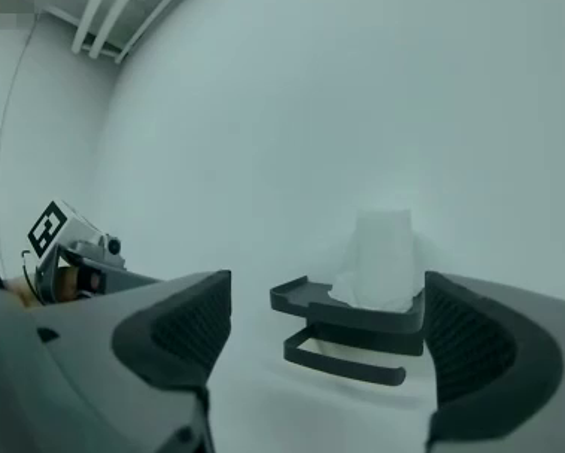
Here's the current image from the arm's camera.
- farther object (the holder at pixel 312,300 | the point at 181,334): holder at pixel 312,300
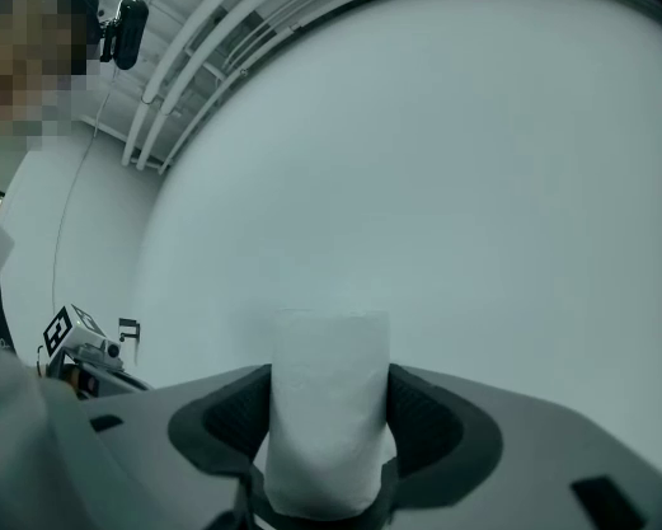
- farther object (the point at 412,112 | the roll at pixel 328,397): point at 412,112
